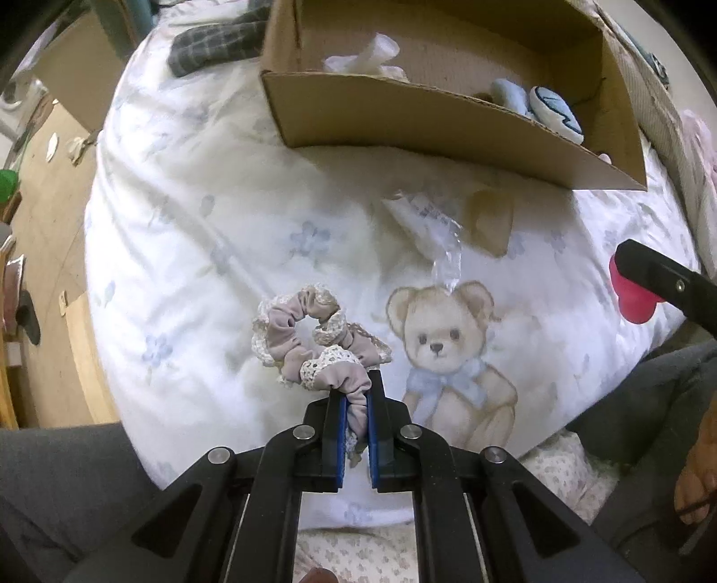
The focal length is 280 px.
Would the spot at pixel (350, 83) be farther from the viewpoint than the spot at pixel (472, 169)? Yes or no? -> No.
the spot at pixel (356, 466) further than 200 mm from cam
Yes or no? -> No.
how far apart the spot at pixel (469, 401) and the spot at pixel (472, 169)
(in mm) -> 166 mm.
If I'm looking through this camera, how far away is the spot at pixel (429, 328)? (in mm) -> 159 mm.
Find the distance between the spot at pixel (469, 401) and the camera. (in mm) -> 157 mm.
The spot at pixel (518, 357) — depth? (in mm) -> 165 mm.
